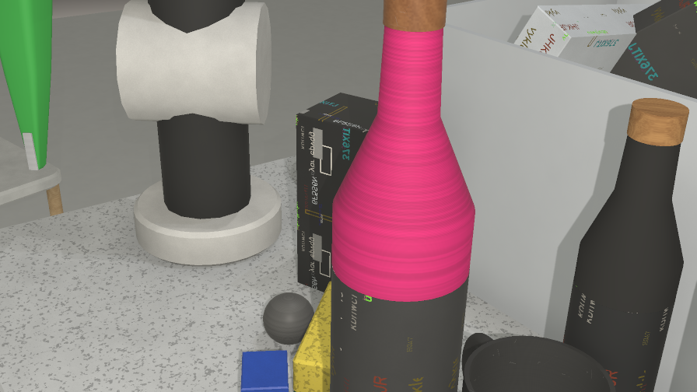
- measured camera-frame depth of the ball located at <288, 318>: 23.8 inches
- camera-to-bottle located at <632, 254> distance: 18.2 inches
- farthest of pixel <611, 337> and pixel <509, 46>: pixel <509, 46>
